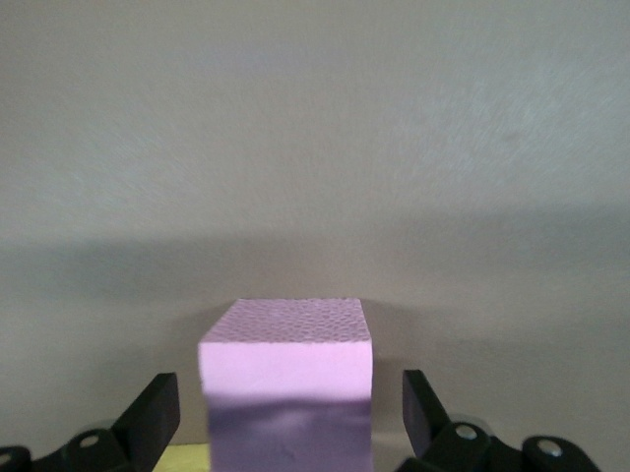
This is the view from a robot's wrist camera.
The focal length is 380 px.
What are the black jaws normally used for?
They are used for gripping and holding objects.
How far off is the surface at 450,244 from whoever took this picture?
Close to 18.0cm.
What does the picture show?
A light purple block with a textured top sits between two black gripper jaws against a plain greyish surface, with a bit of something yellow at the bottom.
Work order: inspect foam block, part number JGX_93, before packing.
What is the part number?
The part number is JGX_93.
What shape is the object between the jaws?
A block, roughly a cube
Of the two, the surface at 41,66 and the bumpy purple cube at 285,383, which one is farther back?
The surface at 41,66 sits farther back.
